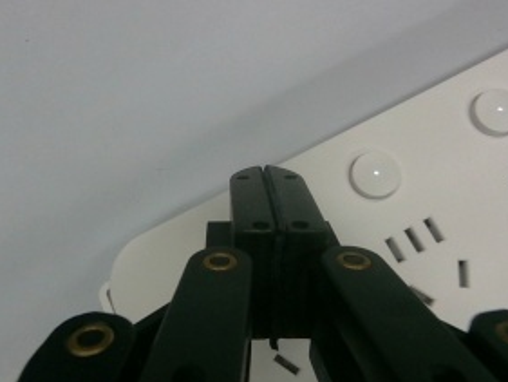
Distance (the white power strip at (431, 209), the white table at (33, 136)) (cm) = 16
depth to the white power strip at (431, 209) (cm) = 12
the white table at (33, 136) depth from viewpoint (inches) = 7
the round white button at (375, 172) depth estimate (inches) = 5
